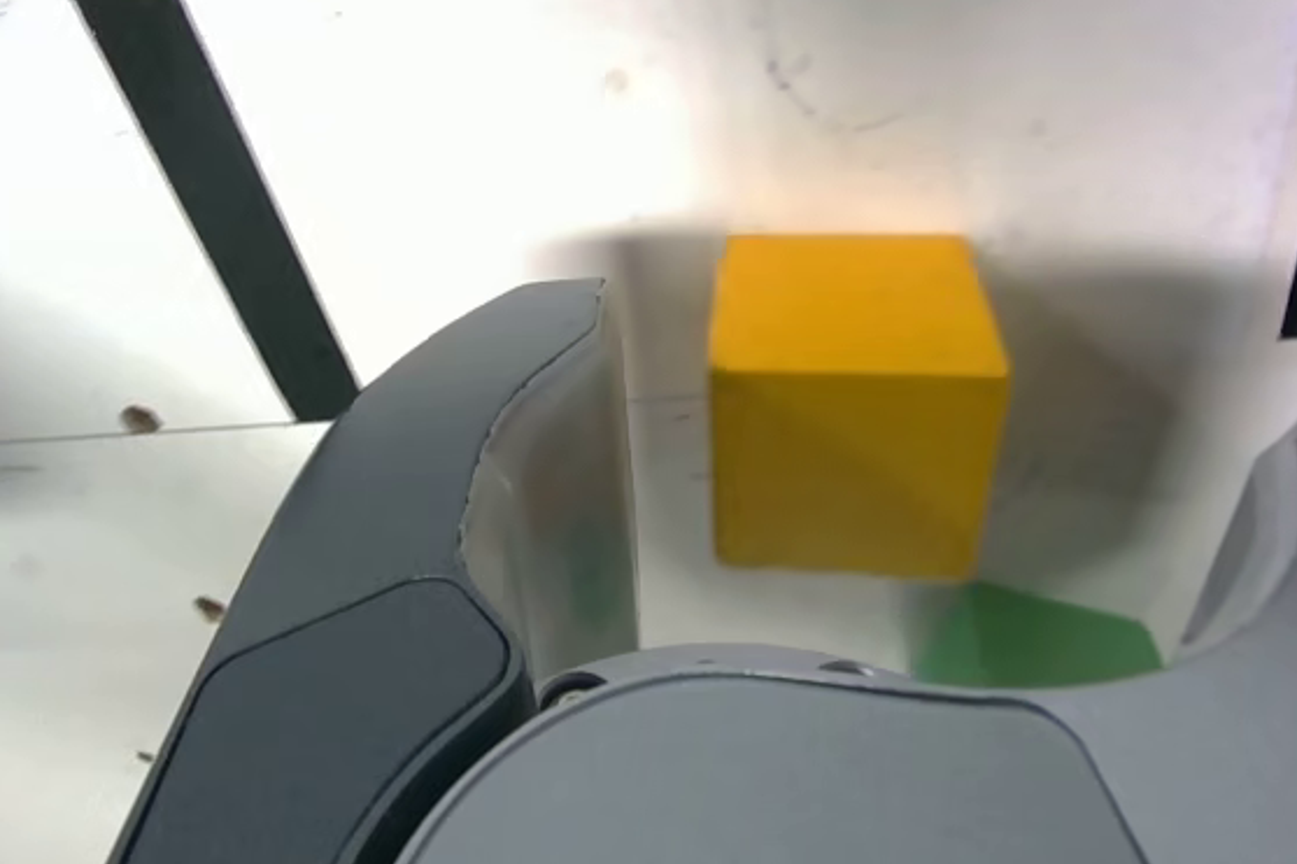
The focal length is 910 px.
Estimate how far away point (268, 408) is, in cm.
19.9
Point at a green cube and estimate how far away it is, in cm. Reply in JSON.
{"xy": [1035, 641], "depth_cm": 18.8}
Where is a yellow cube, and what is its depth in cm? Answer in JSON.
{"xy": [858, 394], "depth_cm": 12.1}
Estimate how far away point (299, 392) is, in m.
0.195
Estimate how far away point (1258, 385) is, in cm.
15.6
